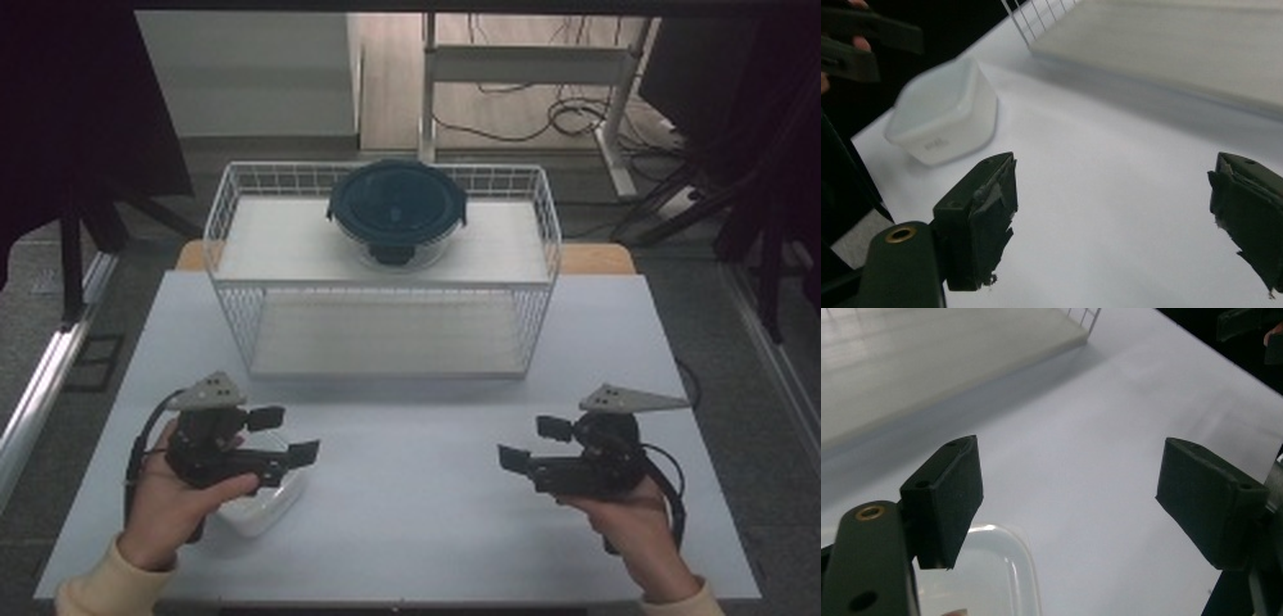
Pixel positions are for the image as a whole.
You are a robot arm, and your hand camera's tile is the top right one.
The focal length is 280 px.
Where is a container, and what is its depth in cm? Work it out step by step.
Position in the image: (943, 118)
Edge pixels: (890, 141), (993, 90)
Apparent size = √((993 − 890)² + (141 − 90)²) = 115 px
True size ≈ 13.2 cm
Depth = focal length × true size ÷ apparent size = 280 × 13.2 ÷ 115 = 32.1 cm
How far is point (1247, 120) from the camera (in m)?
0.242
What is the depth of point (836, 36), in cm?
24.7
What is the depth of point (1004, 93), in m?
0.401
